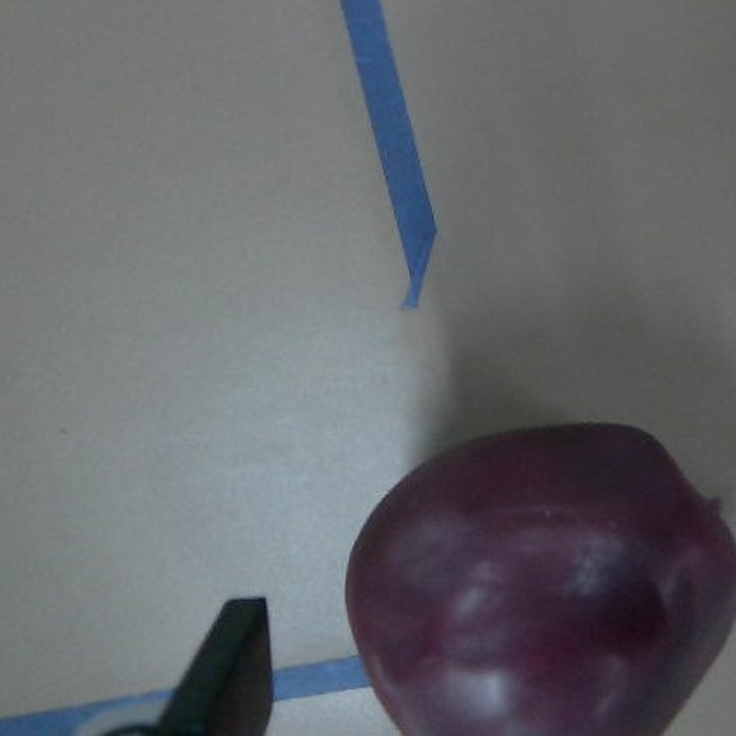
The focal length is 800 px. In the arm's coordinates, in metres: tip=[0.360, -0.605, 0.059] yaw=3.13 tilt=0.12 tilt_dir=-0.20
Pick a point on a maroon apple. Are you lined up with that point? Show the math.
Maroon apple: pixel (543, 581)
Where the gripper would land: (509, 600)
Gap right in the image: about 0.007 m
Gap up in the image: about 0.003 m
Image right, in the arm's axes = (cos(yaw), sin(yaw)) = (cos(3.13), sin(3.13)) = (-1.000, 0.012)
Image up, in the arm's axes = (-sin(yaw), cos(yaw)) = (-0.012, -1.000)
Move = gap right * image right + gap up * image up = 0.007 * (-1.000, 0.012) + 0.003 * (-0.012, -1.000) = (-0.007, -0.003) m
Target = tip + move = (0.360, -0.605) + (-0.007, -0.003) = (0.353, -0.608) m
Length of the move = sqrt((-0.007)^2 + (-0.003)^2) = 0.008 m
Lined up (within 0.02 m)? 0.008 < 0.02, so yes
